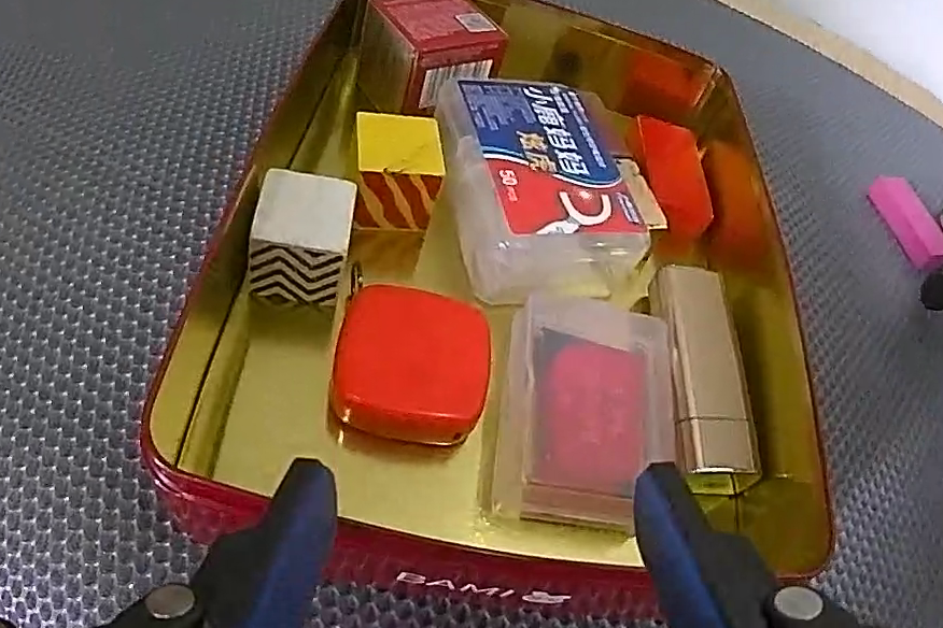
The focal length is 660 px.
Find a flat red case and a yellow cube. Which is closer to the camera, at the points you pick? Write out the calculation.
Flat red case: pixel (409, 364), depth ~ 20.7 cm
Yellow cube: pixel (400, 168), depth ~ 23.2 cm
Depths: 20.7 < 23.2
Closer to the camera: flat red case
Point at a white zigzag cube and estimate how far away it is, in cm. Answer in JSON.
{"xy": [301, 241], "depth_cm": 19.8}
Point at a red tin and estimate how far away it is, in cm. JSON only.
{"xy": [494, 579], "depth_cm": 15.8}
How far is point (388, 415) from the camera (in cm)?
20.0
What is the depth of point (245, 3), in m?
0.333
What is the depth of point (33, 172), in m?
0.236
